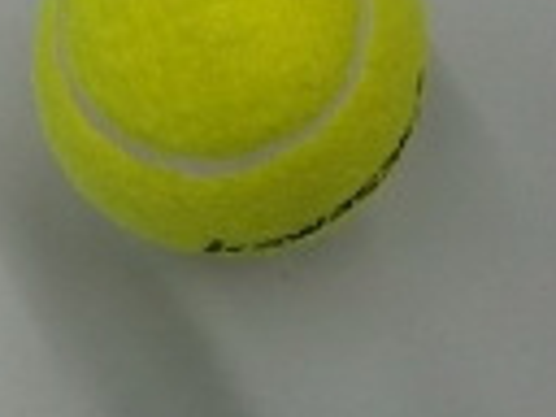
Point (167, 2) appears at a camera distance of 13.1 centimetres.
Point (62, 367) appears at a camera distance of 17.6 centimetres.
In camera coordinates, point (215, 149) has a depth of 13.3 centimetres.
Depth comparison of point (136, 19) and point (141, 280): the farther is point (141, 280).
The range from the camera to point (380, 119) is 14.2 centimetres.
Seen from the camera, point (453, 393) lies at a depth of 18.4 centimetres.
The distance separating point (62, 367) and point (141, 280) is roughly 2.2 centimetres.
